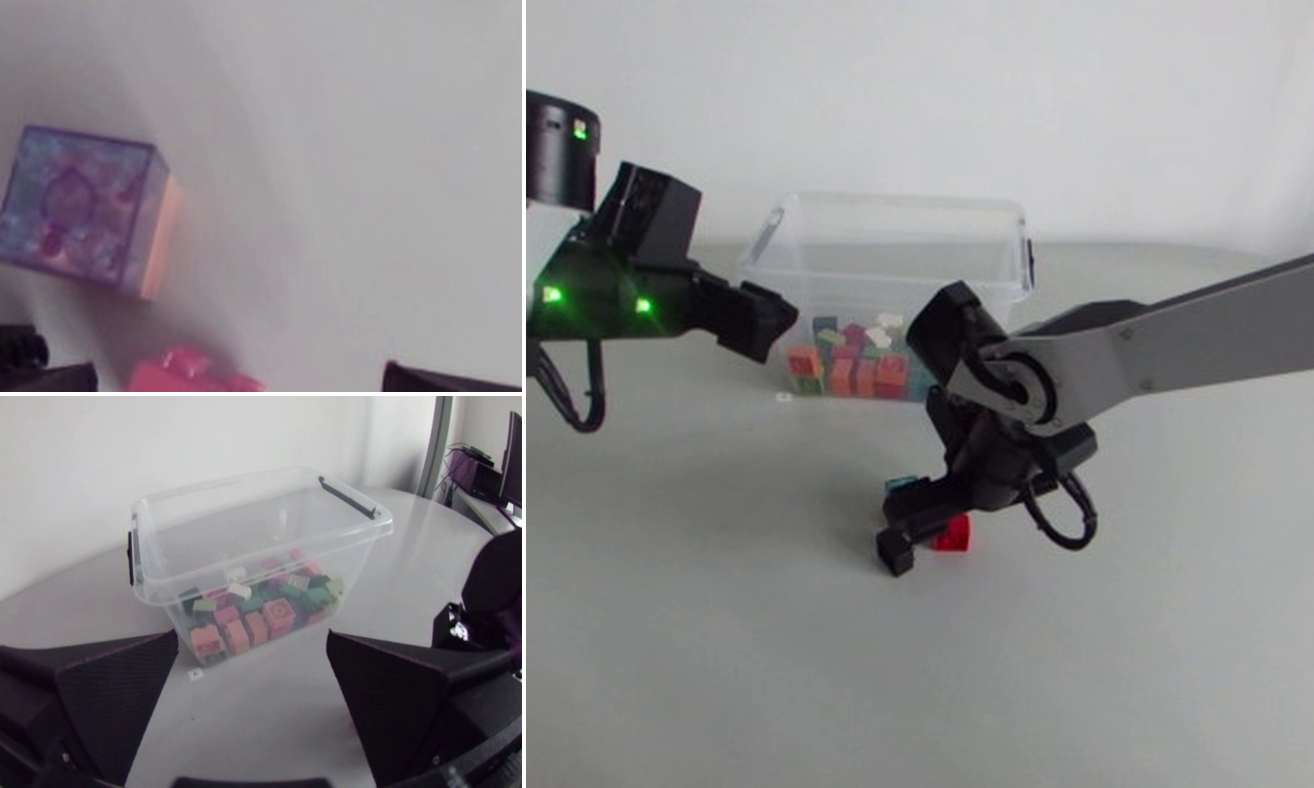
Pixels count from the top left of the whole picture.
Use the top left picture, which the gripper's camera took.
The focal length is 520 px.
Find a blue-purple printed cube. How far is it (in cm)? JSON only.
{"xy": [81, 204], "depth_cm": 10.3}
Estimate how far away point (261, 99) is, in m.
0.145
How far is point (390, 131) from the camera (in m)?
0.143
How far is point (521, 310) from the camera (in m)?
0.135
